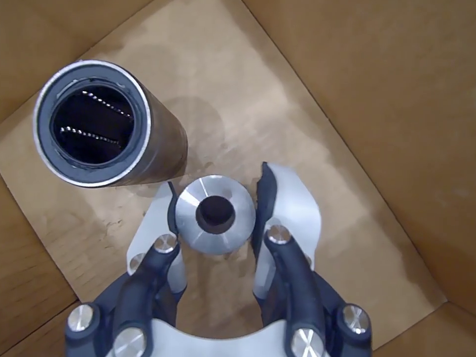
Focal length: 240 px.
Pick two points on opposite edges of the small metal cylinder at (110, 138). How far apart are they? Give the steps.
Real span ≈ 4.9 cm
Endpoints: (104, 61), (114, 185)
Span in pixels = sqrt((114 - 104)^2 + (185 - 61)^2) = 124 px
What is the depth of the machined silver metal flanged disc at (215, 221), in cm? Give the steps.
Real span ≈ 3.6 cm
Endpoints: (215, 175), (215, 254)
Span in pixels = 254 - 175 = 79 px
Depth = focal length * real span / span in pixels = 240 * 3.6 / 79 = 10.9 cm
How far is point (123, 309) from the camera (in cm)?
6.4
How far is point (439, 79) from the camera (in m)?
0.070
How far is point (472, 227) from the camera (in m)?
0.093
